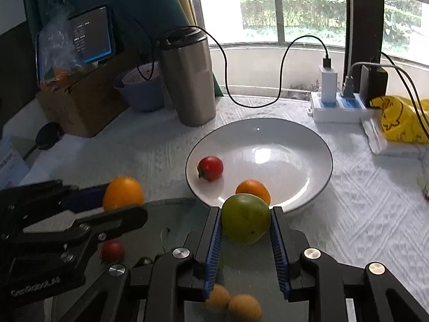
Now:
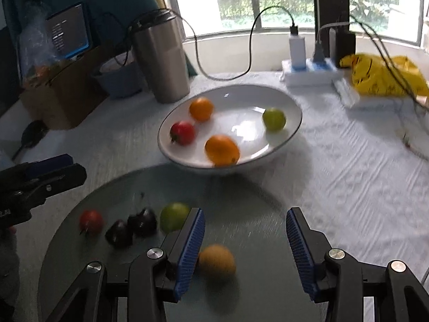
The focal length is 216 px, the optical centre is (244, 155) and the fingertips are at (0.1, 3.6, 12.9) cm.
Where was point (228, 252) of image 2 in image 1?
[257, 303]
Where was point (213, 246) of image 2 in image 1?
[244, 296]
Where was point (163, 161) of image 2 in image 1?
[188, 195]
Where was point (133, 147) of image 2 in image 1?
[156, 172]
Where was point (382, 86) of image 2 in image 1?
[409, 134]
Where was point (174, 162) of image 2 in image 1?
[201, 201]
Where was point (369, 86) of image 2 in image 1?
[397, 134]
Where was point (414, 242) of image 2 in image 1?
[420, 294]
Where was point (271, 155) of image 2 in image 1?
[302, 207]
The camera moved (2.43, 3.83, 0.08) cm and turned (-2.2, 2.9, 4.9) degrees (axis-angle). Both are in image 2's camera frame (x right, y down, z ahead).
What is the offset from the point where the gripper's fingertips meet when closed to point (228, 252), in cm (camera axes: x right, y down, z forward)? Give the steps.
In image 1: (257, 303)
Lens distortion: too large to triangulate
Depth by eye: about 14.6 cm
Right of the camera: about -1.2 cm
Down from the camera: about 7.0 cm
Offset = (right, down, depth) - fingertips = (-1.2, 7.0, 14.6) - (0.1, 3.6, 12.9) = (-1.3, 3.4, 1.7) cm
Between the fingers? no
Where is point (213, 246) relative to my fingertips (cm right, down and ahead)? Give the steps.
In image 1: (244, 296)
Lens distortion: too large to triangulate
Depth by eye: about 14.8 cm
Right of the camera: about -2.3 cm
Down from the camera: about 6.7 cm
Offset = (right, down, depth) - fingertips = (-2.3, 6.7, 14.8) - (0.1, 3.6, 12.9) = (-2.4, 3.1, 1.9) cm
Between the fingers? no
